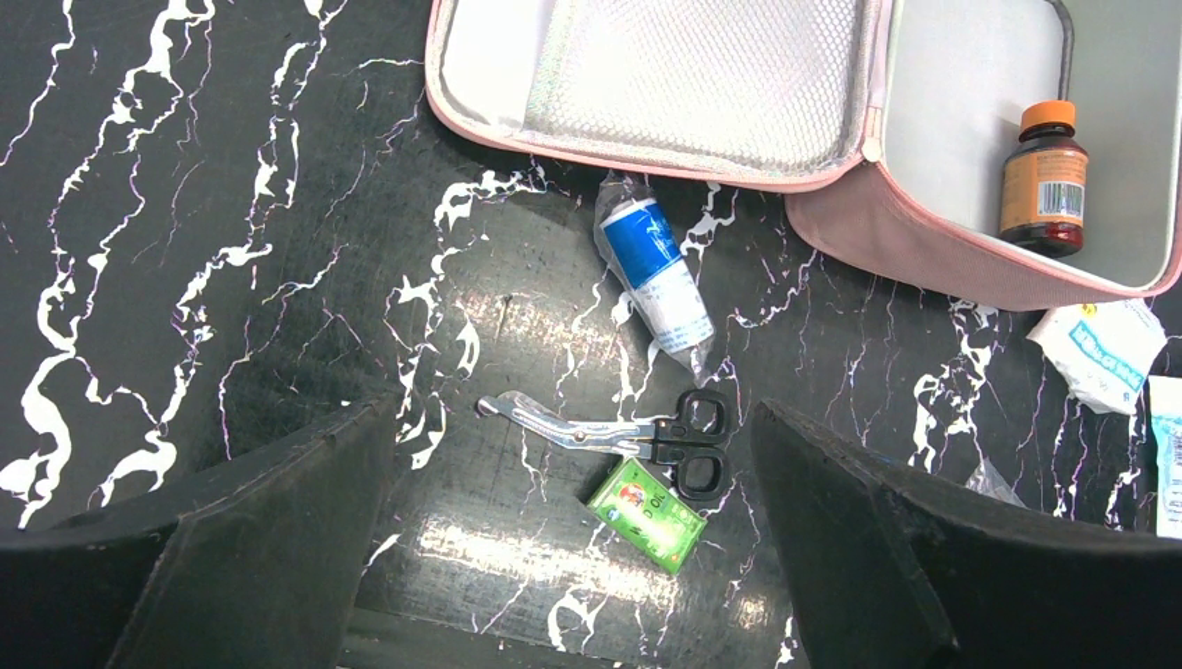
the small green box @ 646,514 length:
6.1 centimeters
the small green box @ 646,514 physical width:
3.3 centimeters
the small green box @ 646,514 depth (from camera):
31.0 centimeters
